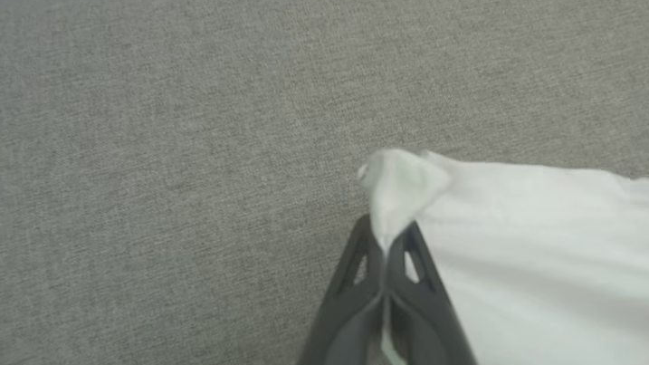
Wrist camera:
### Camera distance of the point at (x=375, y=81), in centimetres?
The point at (x=375, y=81) sits about 19.1 cm away.

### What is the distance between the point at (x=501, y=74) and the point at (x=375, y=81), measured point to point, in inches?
Estimated: 2.3 in.

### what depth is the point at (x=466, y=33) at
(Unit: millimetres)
I'd say 201 mm.

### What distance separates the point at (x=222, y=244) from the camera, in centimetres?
Roughly 17.0 cm from the viewpoint.

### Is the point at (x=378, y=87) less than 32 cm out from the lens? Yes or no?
Yes

